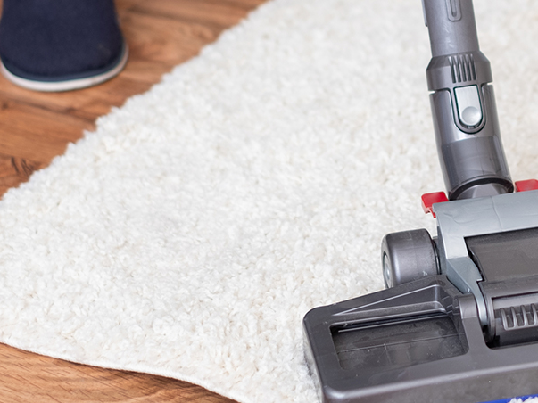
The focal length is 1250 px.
[request] Estimate the distance from the camera to the shoe sole. Tell me briefly.
[reply] It's about 1107 mm away.
[request] depth from camera for the gray plastic housing seen at (472,371)
Tell me briefly.
[reply] Roughly 706 mm from the viewpoint.
[request] How far from the camera would you say the point at (421,176) is? Tell me briefly.
[reply] Depth: 970 mm.
[request] What's the camera's distance to the point at (281,210)? Tell me briefly.
[reply] About 929 mm from the camera.
[request] The point at (492,41) is how far from the camera? Tell me briefly.
[reply] 1169 mm, roughly.
[request] What is the distance between the shoe sole seen at (66,83) and the gray plastic housing seen at (472,371), measured point to point? Tell me briefly.
[reply] Roughly 564 mm in a straight line.
[request] How far is the point at (136,243) to the point at (421,176)? Tell me briefly.
[reply] 226 mm or so.
